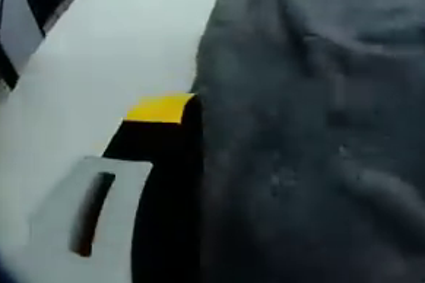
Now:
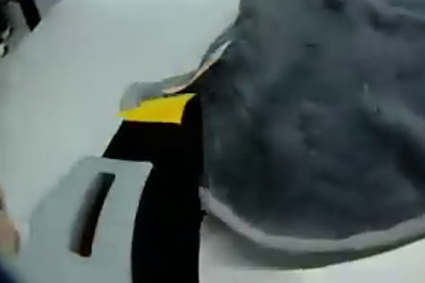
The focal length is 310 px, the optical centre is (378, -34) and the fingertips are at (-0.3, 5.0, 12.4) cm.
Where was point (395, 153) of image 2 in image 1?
[377, 223]
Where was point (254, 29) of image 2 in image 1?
[215, 90]
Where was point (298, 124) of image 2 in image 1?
[271, 199]
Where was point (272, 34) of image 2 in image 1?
[234, 94]
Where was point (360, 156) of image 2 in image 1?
[339, 231]
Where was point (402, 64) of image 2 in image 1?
[378, 115]
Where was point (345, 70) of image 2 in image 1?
[316, 131]
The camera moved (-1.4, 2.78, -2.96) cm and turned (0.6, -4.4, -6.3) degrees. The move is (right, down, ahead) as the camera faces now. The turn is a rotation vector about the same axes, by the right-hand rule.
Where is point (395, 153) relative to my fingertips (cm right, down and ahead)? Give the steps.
Match in image 1: (377, 223)
Lens distortion: too large to triangulate
Depth by eye ≈ 13.7 cm
Right of the camera ≈ 0.9 cm
Down from the camera ≈ 9.5 cm
Offset = (right, down, depth) − fingertips = (0.9, 9.5, 13.7) − (-0.3, 5.0, 12.4) = (1.2, 4.5, 1.3) cm
Is that point where the fingertips would close? no
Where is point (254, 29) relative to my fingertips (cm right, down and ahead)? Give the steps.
Match in image 1: (215, 90)
Lens distortion: too large to triangulate
Depth by eye ≈ 22.8 cm
Right of the camera ≈ -9.8 cm
Down from the camera ≈ 5.0 cm
Offset = (right, down, depth) − fingertips = (-9.8, 5.0, 22.8) − (-0.3, 5.0, 12.4) = (-9.5, 0.0, 10.4) cm
Is that point where the fingertips would close? no
